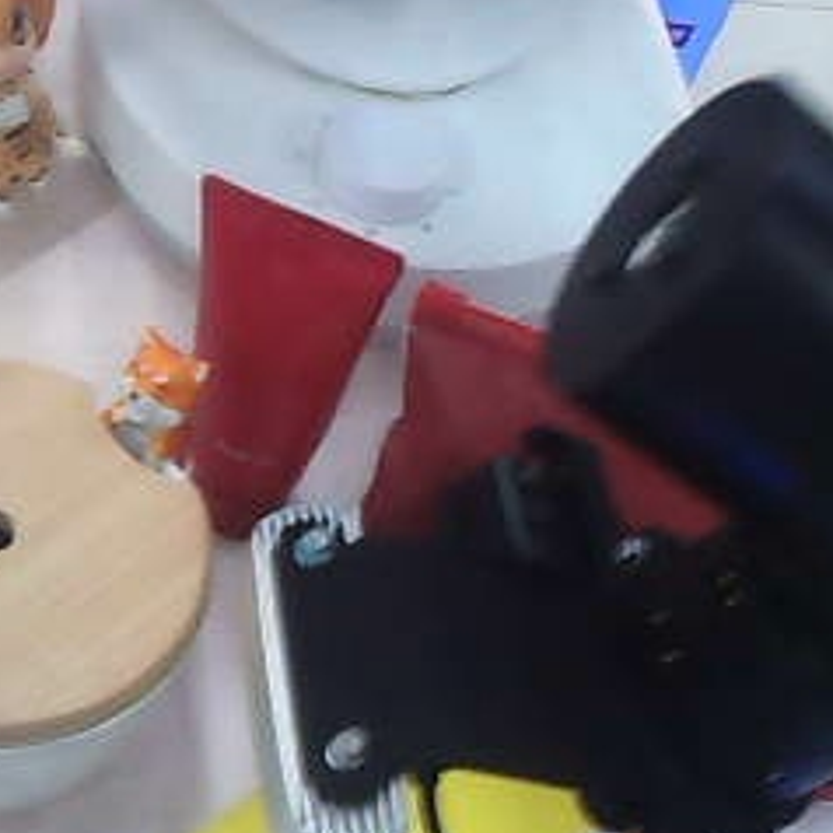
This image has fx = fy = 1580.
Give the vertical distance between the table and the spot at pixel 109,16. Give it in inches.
2.0 inches
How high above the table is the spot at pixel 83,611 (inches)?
3.2 inches
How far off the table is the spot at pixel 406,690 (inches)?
6.0 inches
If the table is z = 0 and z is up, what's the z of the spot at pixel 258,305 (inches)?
3.7 inches
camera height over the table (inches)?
16.3 inches
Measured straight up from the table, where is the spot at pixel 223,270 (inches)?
3.9 inches
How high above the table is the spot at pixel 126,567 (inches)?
3.2 inches
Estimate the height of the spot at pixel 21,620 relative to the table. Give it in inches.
3.2 inches
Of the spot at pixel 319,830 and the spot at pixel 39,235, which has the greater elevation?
the spot at pixel 319,830
